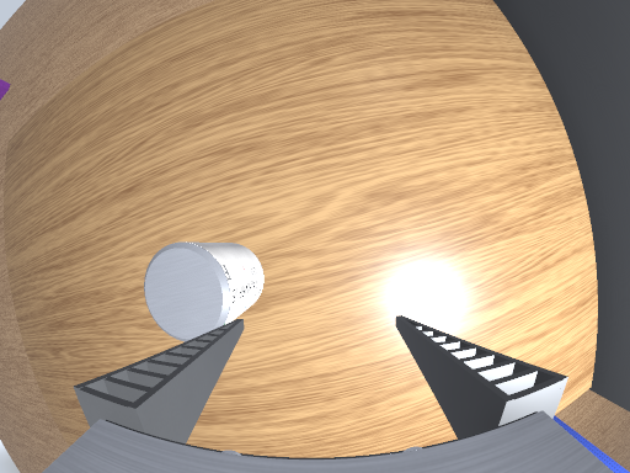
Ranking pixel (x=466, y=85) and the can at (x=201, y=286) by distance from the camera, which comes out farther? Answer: Pixel (x=466, y=85)
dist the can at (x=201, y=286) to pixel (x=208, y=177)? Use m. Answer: 0.158 m
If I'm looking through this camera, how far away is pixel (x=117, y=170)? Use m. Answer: 0.294 m
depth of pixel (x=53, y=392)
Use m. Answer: 0.295 m
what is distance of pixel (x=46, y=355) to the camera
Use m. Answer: 0.297 m
